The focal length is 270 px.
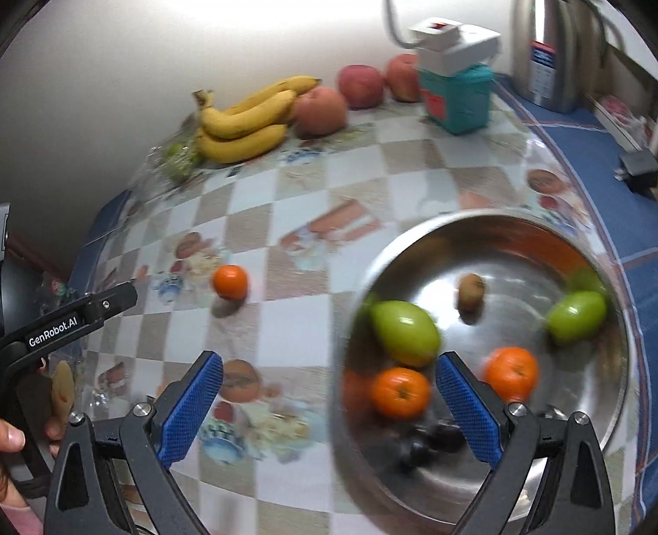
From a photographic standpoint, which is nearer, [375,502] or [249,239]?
[375,502]

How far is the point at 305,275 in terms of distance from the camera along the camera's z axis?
24.3 centimetres

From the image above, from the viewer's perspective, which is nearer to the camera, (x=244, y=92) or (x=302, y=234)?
(x=302, y=234)

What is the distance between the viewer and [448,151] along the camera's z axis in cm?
26.3

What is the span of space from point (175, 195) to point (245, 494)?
1.499 feet

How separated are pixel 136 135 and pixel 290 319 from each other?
594mm

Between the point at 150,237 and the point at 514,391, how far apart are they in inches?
19.70

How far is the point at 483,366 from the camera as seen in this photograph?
0.16m

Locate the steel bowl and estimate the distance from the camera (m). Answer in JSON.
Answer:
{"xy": [519, 237], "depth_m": 0.176}

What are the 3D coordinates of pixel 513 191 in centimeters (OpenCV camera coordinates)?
(18.7, -7.9, 21.4)

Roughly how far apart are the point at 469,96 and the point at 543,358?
276mm

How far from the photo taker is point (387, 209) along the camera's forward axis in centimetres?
24.8

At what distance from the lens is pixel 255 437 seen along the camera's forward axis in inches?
7.21

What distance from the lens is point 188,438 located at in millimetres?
66

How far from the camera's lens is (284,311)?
23.3cm

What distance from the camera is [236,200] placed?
32.7cm

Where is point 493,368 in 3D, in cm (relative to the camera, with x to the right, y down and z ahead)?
(10.5, 6.3, 13.5)

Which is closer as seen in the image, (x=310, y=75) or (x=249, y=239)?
(x=249, y=239)
